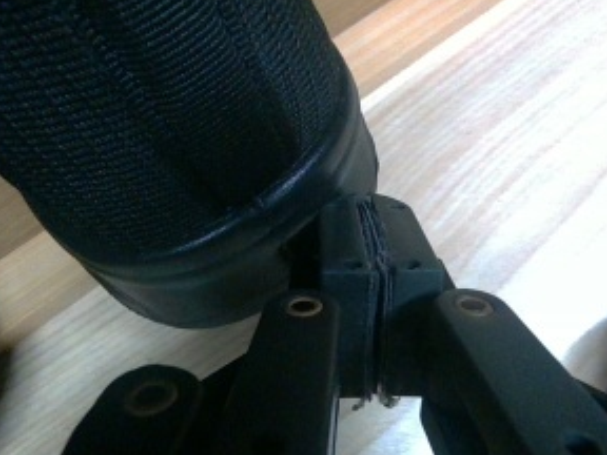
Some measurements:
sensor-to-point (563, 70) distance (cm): 15.5
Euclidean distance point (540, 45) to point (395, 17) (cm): 5.3
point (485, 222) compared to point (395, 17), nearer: point (485, 222)
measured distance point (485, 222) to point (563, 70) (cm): 6.5
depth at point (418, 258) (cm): 8.1
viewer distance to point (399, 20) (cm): 16.1
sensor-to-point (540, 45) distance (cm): 15.9
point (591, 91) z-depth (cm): 15.2
